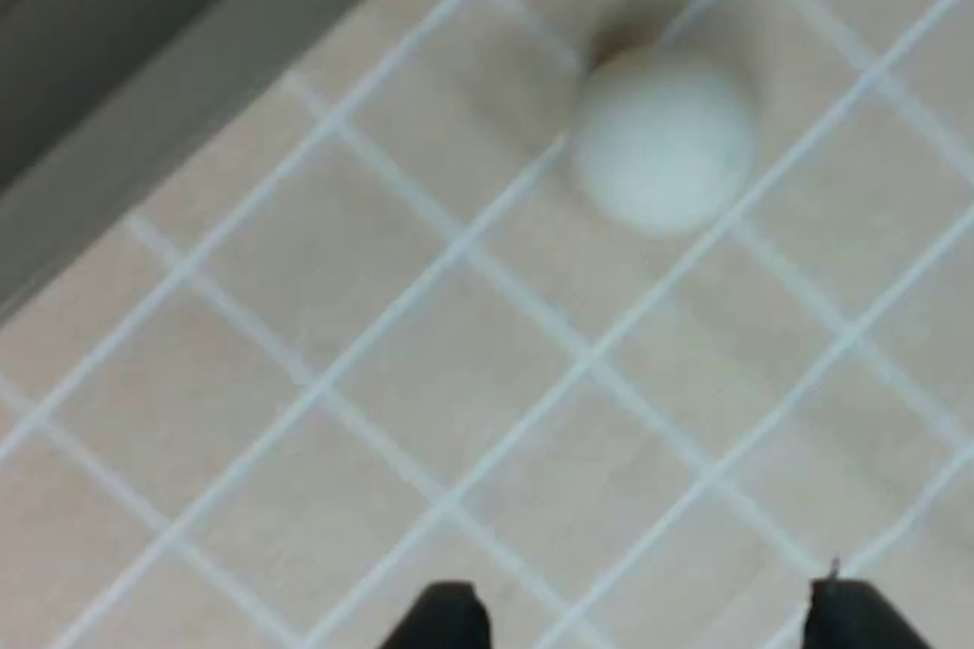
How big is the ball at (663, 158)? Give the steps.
Real size ≈ 3.8 cm
Opposite edges: (663, 49), (663, 236)
Size in the image = 236 − 49 = 187 px
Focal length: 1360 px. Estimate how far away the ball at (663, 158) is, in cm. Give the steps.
Distance = focal length × real size ÷ size in the image = 1360 × 3.8 ÷ 187 = 27.6 cm
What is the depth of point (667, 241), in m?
0.308
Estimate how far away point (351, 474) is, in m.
0.307
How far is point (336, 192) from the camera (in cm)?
30.2
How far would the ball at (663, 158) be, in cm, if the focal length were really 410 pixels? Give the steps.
Distance = focal length × real size ÷ size in the image = 410 × 3.8 ÷ 187 = 8.3 cm
